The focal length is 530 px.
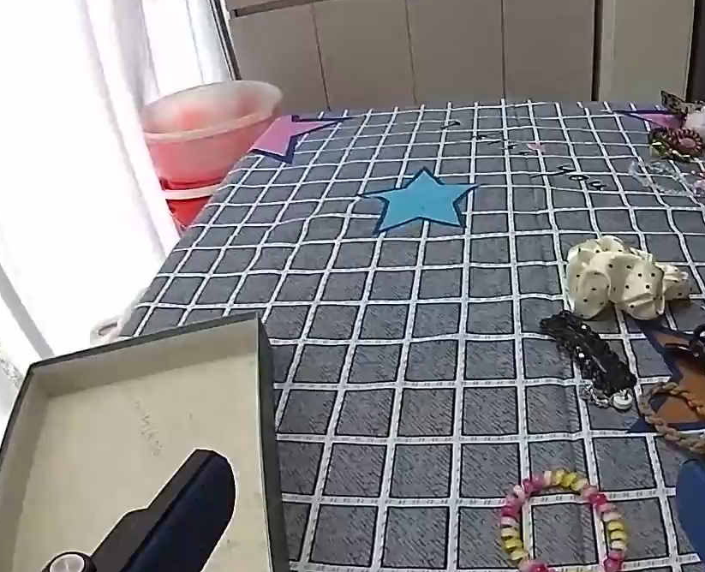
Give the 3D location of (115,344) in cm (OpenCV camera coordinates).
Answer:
(-18.9, 4.4, 38.6)

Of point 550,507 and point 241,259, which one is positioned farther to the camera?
point 241,259

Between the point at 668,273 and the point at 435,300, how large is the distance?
0.606ft

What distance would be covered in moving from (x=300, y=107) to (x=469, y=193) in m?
1.332

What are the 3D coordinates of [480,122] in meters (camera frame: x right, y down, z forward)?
(0.166, -0.222, 0.677)

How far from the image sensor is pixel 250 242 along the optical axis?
0.523 meters

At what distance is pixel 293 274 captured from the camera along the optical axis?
0.468 meters

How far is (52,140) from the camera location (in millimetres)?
848

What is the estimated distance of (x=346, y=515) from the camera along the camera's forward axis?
10.89 inches

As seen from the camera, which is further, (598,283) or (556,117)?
(556,117)

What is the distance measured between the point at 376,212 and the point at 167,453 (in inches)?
12.10

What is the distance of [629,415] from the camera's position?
287 millimetres

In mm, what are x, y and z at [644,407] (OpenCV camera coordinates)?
(178, 76, 285)

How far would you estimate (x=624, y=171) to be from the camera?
20.61 inches

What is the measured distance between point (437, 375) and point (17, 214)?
80.5cm

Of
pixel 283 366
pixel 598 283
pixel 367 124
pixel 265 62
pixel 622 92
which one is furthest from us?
pixel 265 62

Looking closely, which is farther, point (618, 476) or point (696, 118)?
point (696, 118)

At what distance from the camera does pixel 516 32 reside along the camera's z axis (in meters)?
1.453

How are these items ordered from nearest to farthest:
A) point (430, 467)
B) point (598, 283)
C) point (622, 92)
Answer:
point (430, 467), point (598, 283), point (622, 92)

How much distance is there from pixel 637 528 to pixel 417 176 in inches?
17.16

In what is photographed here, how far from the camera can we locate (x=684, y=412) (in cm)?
27.9

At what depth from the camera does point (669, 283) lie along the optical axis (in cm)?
33.2

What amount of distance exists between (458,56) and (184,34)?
84.9cm
